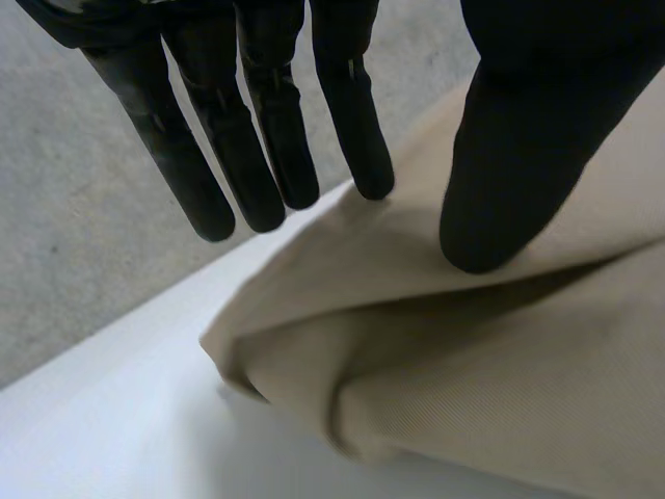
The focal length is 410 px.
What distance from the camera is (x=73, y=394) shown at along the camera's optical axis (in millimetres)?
345

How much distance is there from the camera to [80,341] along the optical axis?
444 millimetres

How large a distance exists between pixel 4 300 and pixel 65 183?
5.25 inches

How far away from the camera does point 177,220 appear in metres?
0.491

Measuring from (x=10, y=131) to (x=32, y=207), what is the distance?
7.6cm

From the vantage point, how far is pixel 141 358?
1.166 ft

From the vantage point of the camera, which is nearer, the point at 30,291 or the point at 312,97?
the point at 30,291

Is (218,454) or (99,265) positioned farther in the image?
(99,265)

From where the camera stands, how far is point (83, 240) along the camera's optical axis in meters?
0.442

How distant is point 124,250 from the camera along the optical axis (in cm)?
46.3

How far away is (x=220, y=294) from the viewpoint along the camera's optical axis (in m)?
0.412

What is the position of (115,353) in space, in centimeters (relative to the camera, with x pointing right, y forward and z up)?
(-20.7, 38.5, -9.6)

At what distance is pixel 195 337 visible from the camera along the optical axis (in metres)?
0.350

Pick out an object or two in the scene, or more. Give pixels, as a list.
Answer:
- cloth [467, 342]

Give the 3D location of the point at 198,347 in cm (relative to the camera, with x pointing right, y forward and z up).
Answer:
(-11.0, 33.2, -7.7)

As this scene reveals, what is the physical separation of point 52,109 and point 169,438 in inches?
14.40

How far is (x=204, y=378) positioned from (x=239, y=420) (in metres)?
0.062

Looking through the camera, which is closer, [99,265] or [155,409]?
[155,409]
